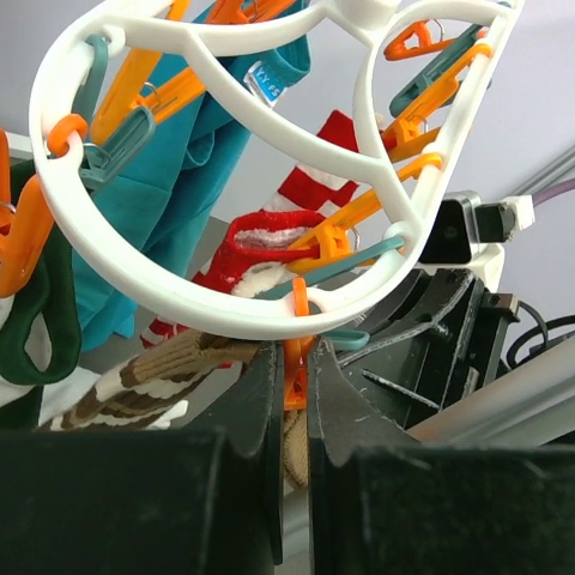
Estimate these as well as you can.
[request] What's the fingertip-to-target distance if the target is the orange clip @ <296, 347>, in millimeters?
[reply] Close to 14mm.
